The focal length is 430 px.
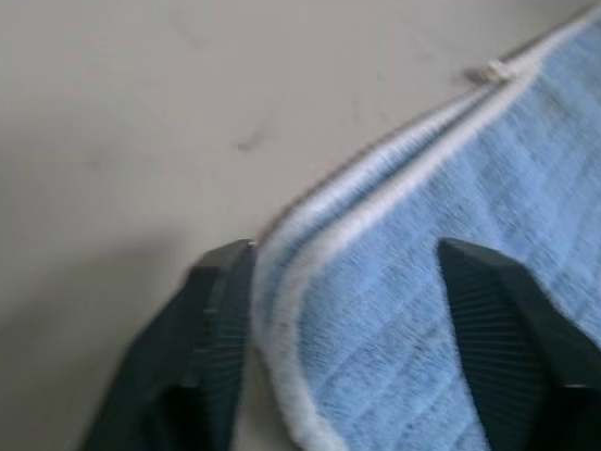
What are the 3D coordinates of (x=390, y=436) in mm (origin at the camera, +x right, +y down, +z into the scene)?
(26, 61, 123)

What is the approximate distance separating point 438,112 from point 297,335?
0.428ft

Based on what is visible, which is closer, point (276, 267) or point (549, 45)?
point (276, 267)

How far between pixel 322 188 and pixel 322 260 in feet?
0.113

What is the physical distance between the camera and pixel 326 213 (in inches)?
5.90

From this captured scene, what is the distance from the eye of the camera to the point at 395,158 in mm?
173

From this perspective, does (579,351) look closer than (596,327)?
Yes

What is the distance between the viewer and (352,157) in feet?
0.579

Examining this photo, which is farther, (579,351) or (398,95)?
(398,95)

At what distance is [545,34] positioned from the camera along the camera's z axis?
27.8 cm

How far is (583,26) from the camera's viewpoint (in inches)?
11.14

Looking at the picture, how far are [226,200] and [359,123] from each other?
7.3 cm

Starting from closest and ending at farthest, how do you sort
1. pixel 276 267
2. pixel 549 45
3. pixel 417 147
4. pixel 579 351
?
pixel 579 351 → pixel 276 267 → pixel 417 147 → pixel 549 45

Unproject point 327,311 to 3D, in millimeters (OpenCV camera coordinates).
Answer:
(8, 26, 130)

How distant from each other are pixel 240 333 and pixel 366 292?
5.9cm

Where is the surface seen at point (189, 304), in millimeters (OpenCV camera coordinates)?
(-19, 13, 73)

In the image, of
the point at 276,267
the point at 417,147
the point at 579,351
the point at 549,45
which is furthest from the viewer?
the point at 549,45

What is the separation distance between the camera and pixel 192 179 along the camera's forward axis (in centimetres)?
15.1

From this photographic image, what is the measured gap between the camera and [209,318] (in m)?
0.069

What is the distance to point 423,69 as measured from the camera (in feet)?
0.723

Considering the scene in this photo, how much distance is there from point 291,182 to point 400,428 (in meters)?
0.091

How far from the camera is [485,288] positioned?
79 millimetres

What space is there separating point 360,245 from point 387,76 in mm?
106
